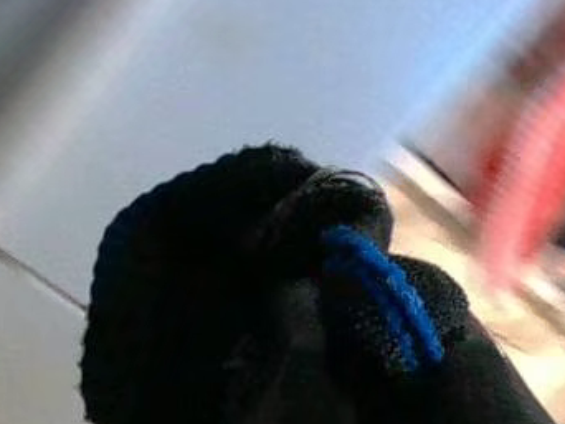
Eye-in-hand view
Query: Does this frame include the dark sock? (yes/no)
Result: Yes.
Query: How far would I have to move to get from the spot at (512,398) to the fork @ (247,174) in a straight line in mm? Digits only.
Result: Not visible.
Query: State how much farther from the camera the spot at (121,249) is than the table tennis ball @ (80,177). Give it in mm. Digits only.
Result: Not in frame.
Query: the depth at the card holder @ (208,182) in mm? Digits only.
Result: No card holder in this image.
